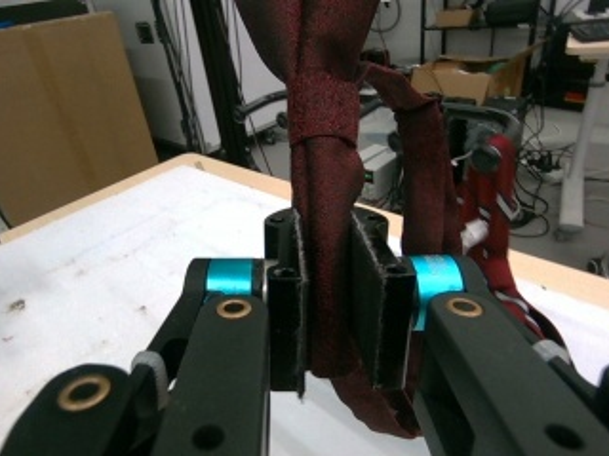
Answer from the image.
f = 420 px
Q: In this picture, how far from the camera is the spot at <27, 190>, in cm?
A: The z-distance from the camera to the spot at <27, 190> is 178.6 cm.
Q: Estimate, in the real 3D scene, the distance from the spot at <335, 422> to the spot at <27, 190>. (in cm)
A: A straight line from the spot at <335, 422> to the spot at <27, 190> would be 198.7 cm long.
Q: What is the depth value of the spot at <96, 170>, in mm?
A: From where the picture was taken, the spot at <96, 170> is about 1947 mm away.
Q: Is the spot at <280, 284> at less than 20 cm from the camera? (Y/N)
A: Y
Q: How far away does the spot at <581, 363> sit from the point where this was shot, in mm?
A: The spot at <581, 363> appears at a camera distance of 311 mm.
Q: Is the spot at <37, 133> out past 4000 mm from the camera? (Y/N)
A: N
